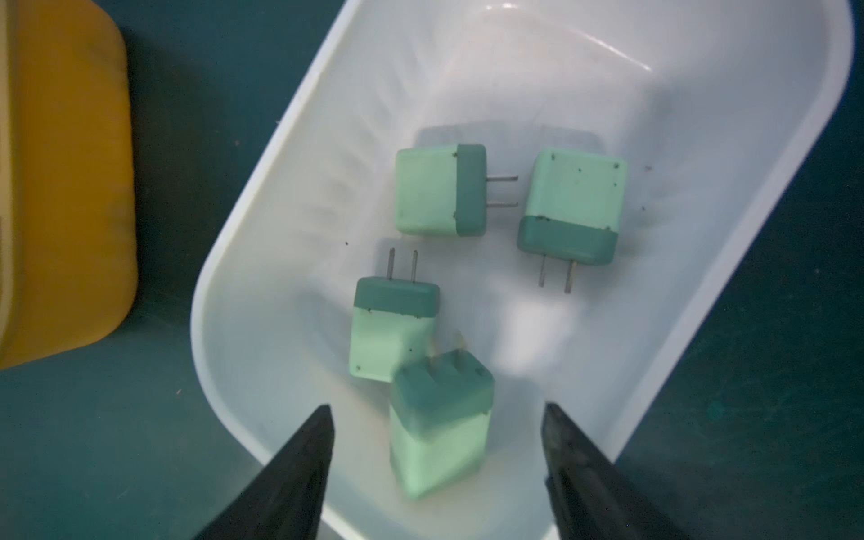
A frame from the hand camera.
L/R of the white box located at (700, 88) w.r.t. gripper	Right.
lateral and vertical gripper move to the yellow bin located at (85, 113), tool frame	21.4 centimeters left; 7.8 centimeters up.
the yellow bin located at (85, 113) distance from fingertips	26.4 centimeters.
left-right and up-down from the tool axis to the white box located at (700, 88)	11.6 centimeters right; 9.0 centimeters up.
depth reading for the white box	13.7 centimeters.
